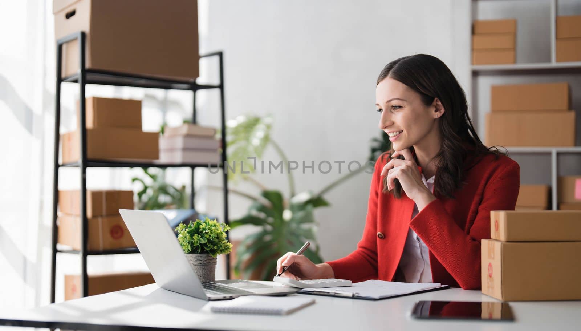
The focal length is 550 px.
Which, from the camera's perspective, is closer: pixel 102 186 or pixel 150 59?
pixel 150 59

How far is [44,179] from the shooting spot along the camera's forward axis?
2584 mm

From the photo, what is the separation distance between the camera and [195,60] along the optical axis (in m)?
2.53

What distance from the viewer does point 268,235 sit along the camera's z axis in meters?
3.64

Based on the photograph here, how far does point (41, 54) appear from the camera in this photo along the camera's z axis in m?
2.58

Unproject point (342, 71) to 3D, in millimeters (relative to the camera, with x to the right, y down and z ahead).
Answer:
(370, -665, 3854)

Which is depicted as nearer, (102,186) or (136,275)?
(136,275)

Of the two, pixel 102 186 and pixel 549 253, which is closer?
pixel 549 253

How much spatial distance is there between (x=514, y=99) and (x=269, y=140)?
1.57 meters

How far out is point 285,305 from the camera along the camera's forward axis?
1019mm

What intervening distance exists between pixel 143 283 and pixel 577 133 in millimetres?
2566

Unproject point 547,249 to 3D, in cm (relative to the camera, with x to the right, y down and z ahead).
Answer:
(54, 18, 115)

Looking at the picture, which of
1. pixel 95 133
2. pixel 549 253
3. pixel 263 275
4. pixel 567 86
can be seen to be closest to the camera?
pixel 549 253

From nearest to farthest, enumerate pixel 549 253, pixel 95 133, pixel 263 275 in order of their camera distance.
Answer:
pixel 549 253, pixel 95 133, pixel 263 275

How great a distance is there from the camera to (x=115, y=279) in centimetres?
240

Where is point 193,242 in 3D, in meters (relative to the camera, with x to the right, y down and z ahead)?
(-0.24, 0.19, 1.36)

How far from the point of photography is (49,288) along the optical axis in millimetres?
2604

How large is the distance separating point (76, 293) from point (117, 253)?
0.29m

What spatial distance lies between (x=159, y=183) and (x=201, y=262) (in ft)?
7.29

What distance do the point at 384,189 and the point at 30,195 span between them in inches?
65.9

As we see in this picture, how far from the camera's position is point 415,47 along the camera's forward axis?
3.69m

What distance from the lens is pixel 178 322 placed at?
929 mm

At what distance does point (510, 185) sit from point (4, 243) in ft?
6.73
